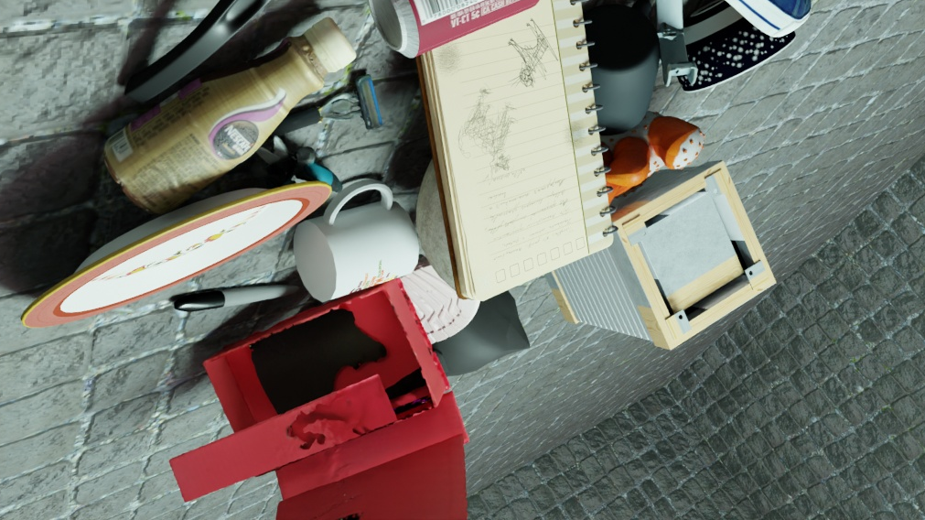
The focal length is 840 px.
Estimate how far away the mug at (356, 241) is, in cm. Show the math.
Edge pixels: (294, 261), (412, 222)
Real size parallel to the image plane ≈ 11.3 cm
Size in the image = √((412 - 294)² + (261 - 222)²) = 124 px
Depth = focal length × real size / size in the image = 840 × 11.3 / 124 = 76.5 cm
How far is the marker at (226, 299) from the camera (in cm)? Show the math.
Edge pixels: (172, 304), (298, 288)
Real size parallel to the image plane ≈ 11.9 cm
Size in the image = √((298 - 172)² + (304 - 288)²) = 127 px
Depth = focal length × real size / size in the image = 840 × 11.9 / 127 = 78.7 cm
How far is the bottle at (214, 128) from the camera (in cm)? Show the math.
Edge pixels: (120, 187), (344, 35)
Real size parallel to the image plane ≈ 17.3 cm
Size in the image = √((344 - 120)² + (187 - 35)²) = 271 px
Depth = focal length × real size / size in the image = 840 × 17.3 / 271 = 53.6 cm
